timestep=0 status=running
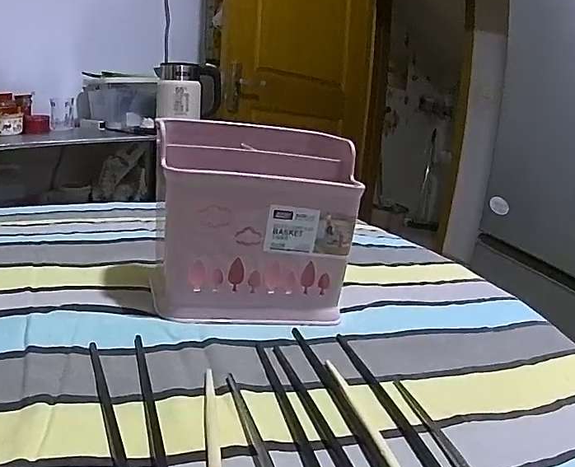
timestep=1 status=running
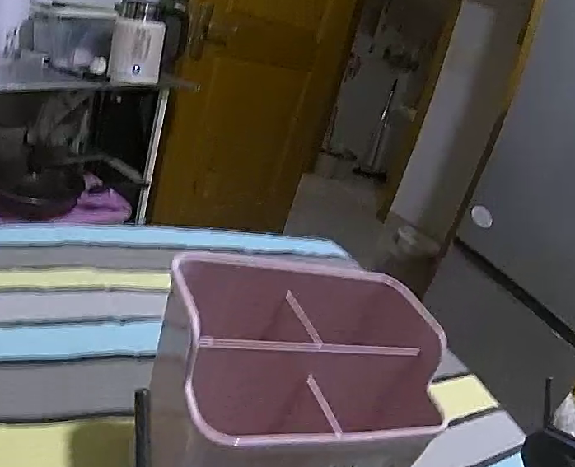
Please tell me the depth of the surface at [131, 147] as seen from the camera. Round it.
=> The camera is 161 centimetres from the surface at [131, 147].
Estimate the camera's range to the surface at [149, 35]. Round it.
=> Its depth is about 129 centimetres.
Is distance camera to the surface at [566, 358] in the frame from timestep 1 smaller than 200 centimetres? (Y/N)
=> Y
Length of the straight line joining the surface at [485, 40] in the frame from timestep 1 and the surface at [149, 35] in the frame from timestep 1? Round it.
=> That's roughly 224 centimetres.
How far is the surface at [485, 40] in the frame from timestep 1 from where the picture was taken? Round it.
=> The surface at [485, 40] in the frame from timestep 1 sits about 275 centimetres away.
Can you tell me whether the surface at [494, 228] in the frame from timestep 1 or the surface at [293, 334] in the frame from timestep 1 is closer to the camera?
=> The surface at [293, 334] in the frame from timestep 1 is closer to the camera.
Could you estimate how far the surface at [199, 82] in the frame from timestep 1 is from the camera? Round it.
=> The depth is 162 centimetres.
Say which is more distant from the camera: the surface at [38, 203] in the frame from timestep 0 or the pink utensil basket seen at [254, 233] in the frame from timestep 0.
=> Probably the surface at [38, 203] in the frame from timestep 0.
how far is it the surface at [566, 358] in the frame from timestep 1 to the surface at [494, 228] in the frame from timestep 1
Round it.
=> They're about 36 centimetres apart.
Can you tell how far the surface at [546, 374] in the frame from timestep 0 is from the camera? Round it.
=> 38 centimetres or so.
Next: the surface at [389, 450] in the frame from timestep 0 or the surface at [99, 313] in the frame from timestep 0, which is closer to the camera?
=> The surface at [389, 450] in the frame from timestep 0 is the nearer one.
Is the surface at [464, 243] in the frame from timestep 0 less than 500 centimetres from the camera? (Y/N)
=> Y
